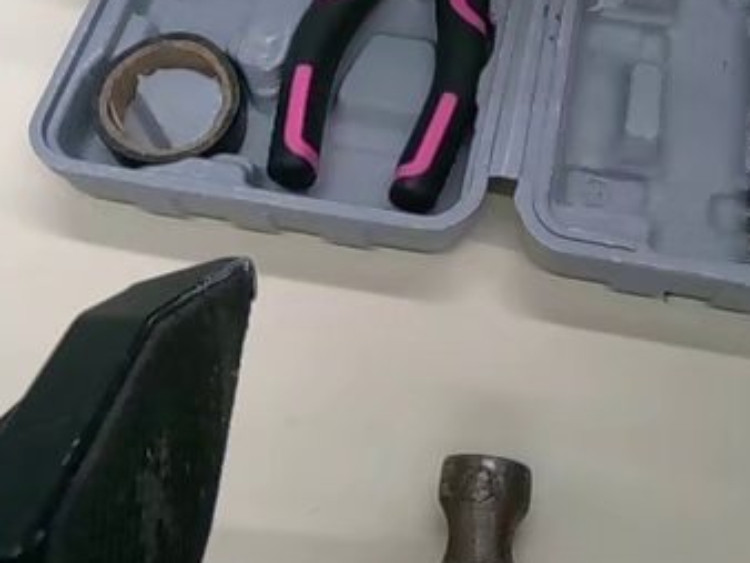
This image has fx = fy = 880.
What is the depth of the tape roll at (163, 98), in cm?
23.2
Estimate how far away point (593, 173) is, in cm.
24.0
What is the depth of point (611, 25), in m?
0.263
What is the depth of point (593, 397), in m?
0.216
